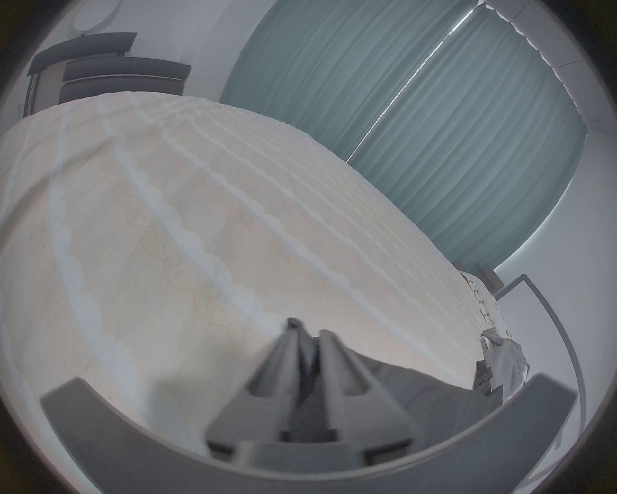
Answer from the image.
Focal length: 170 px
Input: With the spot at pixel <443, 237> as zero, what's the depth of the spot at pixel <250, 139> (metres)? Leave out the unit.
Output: -0.90
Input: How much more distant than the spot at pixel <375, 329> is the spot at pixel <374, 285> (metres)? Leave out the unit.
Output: 0.05
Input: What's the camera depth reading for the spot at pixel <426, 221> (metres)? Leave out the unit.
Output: 1.22
